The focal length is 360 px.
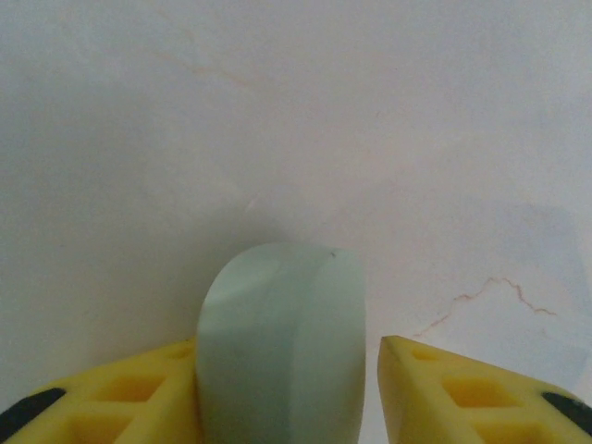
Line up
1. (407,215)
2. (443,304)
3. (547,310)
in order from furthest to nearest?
(547,310) → (443,304) → (407,215)

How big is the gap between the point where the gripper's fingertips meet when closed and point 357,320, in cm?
2.0

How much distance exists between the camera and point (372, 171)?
105mm

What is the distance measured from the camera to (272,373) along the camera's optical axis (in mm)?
65

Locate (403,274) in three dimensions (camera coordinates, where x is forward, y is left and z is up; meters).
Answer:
(0.121, -0.037, -0.017)

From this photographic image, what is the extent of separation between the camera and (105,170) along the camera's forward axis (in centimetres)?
7.0

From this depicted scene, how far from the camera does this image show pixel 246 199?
0.284 feet

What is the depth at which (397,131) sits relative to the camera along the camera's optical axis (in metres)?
0.107

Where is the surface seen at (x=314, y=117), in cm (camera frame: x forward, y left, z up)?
(9.2, -0.5, 2.6)

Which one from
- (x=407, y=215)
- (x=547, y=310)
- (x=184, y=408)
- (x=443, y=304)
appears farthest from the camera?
(x=547, y=310)

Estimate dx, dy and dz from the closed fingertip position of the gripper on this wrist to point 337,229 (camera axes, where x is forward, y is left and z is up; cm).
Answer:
(0.9, -1.1, 3.1)

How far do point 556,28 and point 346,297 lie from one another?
14.0 centimetres

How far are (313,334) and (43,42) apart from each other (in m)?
0.070

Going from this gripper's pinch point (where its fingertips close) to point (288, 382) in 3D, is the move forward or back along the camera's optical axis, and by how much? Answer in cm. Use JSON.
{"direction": "back", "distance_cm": 2.9}

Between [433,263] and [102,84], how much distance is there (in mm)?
112

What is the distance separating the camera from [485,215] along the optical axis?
0.455 feet

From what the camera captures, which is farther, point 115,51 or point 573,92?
point 573,92

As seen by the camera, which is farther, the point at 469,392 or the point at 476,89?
the point at 476,89

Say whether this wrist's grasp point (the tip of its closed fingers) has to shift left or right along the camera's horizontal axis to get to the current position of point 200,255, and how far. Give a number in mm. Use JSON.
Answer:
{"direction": "left", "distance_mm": 23}

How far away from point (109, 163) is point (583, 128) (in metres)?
0.195

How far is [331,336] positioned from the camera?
0.074 m

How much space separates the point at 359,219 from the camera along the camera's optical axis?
0.106 m

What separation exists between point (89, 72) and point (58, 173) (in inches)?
0.76

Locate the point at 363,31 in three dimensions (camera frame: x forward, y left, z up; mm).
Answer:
(94, -18, 49)

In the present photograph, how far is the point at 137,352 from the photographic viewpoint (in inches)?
3.17

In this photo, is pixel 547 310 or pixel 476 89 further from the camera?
pixel 547 310

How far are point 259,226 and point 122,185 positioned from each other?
3.2 centimetres
